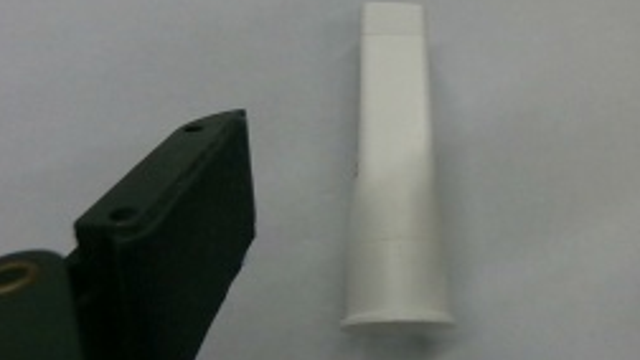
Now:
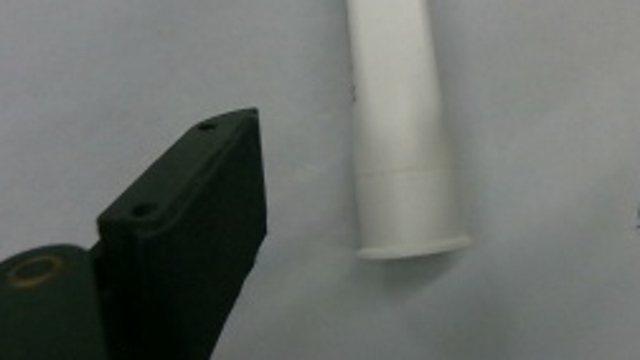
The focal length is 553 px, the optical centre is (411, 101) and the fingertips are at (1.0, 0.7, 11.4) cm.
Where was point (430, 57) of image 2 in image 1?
[428, 138]
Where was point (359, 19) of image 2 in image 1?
[369, 103]
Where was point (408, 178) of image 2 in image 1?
[398, 246]
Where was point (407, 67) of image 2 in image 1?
[407, 147]
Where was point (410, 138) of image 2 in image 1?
[403, 210]
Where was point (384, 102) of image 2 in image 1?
[383, 175]
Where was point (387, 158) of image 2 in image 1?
[380, 227]
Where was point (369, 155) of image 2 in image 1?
[363, 224]
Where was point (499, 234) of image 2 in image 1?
[484, 332]
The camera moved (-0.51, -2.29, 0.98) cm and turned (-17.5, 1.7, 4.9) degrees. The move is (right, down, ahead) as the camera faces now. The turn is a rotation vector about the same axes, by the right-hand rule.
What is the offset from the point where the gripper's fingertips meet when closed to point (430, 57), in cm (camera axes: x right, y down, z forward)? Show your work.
Same point in image 1: (428, 138)
Lens distortion: small
Without the rotation = (428, 138) rotated by (17.5, -1.7, -4.9) degrees = (407, -34)
Shift in y = -34 − 57 = -91 px
Pixels from centre = -34 − 101 = -135 px
Depth = (focal length × move down − pixels from centre × move ahead) ÷ shift = (553 × (-2.29) − (-135) × 0.98) ÷ (-91) = (-1266.37 − (-132.3)) ÷ (-91) = -1134.07 ÷ (-91) = 12.5 cm
Right of the camera = (x − centre x) × depth ÷ focal length = (430 − 411) × 12.5 ÷ 553 = 0.4 cm
Down from the camera = (y − centre y) × depth ÷ focal length = (57 − 101) × 12.5 ÷ 553 = -1.0 cm
Offset = (right, down, depth) − fingertips = (0.4, -1.0, 12.5) − (1.0, 0.7, 11.4) = (-0.6, -1.7, 1.1) cm
Would the fingertips close on that exact spot? no
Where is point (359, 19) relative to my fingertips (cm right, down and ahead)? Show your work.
Same point in image 1: (369, 103)
Lens distortion: small
Without the rotation = (369, 103) rotated by (17.5, -1.7, -4.9) degrees = (343, -67)
Shift in y = -67 − 19 = -86 px
Pixels from centre = -67 − 101 = -168 px
Depth = (focal length × move down − pixels from centre × move ahead) ÷ shift = (553 × (-2.29) − (-168) × 0.98) ÷ (-86) = (-1266.37 − (-164.64)) ÷ (-86) = -1101.73 ÷ (-86) = 12.8 cm
Right of the camera = (x − centre x) × depth ÷ focal length = (359 − 411) × 12.8 ÷ 553 = -1.2 cm
Down from the camera = (y − centre y) × depth ÷ focal length = (19 − 101) × 12.8 ÷ 553 = -1.9 cm
Offset = (right, down, depth) − fingertips = (-1.2, -1.9, 12.8) − (1.0, 0.7, 11.4) = (-2.2, -2.6, 1.4) cm
Would the fingertips close on that exact spot? no
